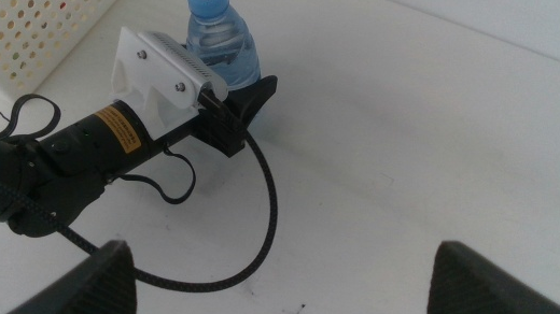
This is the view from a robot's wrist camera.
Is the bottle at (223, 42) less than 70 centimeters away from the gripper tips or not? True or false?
true
